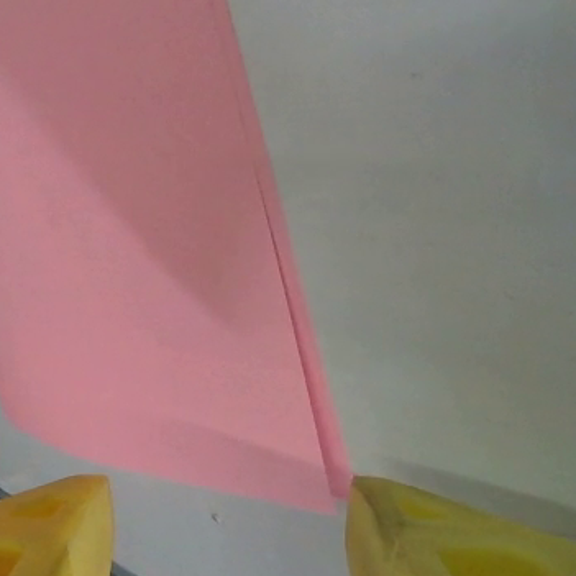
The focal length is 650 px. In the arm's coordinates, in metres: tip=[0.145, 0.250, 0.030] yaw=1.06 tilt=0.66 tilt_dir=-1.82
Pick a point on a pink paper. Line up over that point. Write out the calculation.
Pink paper: pixel (36, 28)
Spot straight below the gripper: (305, 420)
Offset right in the picture ≈ -0.053 m
Offset up in the picture ≈ 0.055 m
Picture right, in the arm's axes = (cos(yaw), sin(yaw)) = (cos(1.06), sin(1.06)) = (0.489, 0.872)
Picture up, in the arm's axes = (-sin(yaw), cos(yaw)) = (-0.872, 0.489)
Move = offset right * picture right + offset up * picture up = -0.053 * (0.489, 0.872) + 0.055 * (-0.872, 0.489) = (-0.074, -0.019) m
New position = tip + move = (0.145, 0.250) + (-0.074, -0.019) = (0.071, 0.231) m
Distance to move = sqrt((-0.074)^2 + (-0.019)^2) = 0.076 m
Lined up before moving (within 0.02 m)? 0.076 >= 0.02, so no
